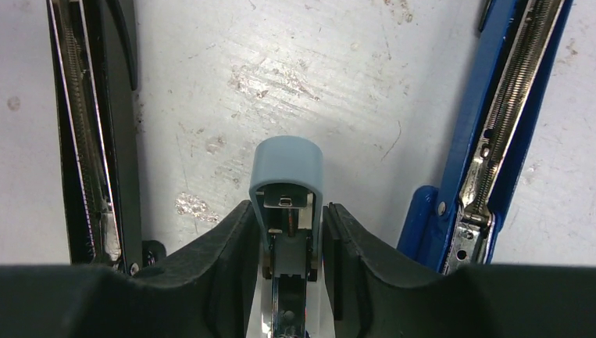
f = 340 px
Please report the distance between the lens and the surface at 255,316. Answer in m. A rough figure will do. About 0.17 meters.
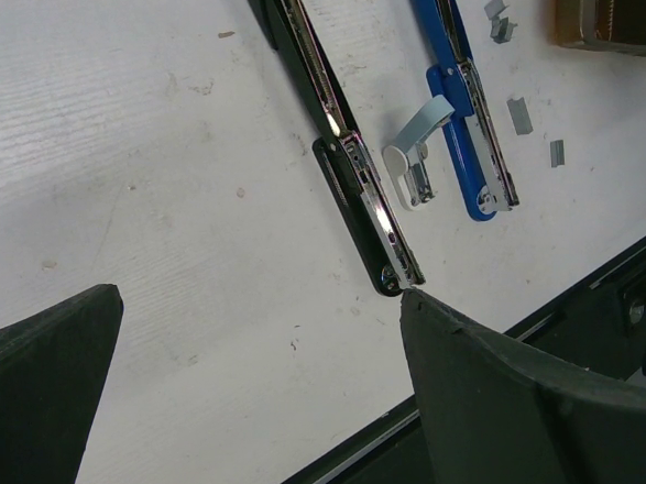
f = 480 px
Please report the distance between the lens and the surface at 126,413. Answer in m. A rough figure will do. About 0.32 meters.
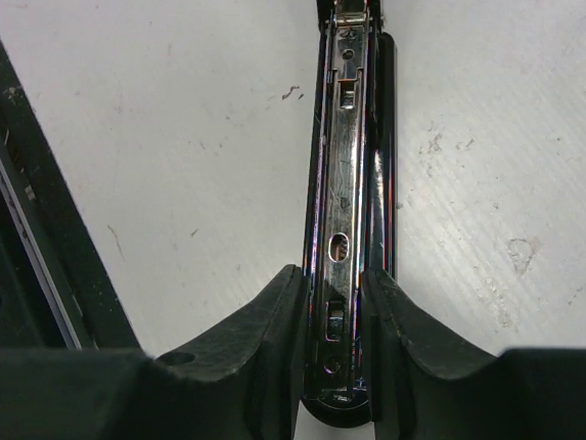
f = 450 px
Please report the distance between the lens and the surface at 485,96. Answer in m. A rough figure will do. About 0.17 meters.
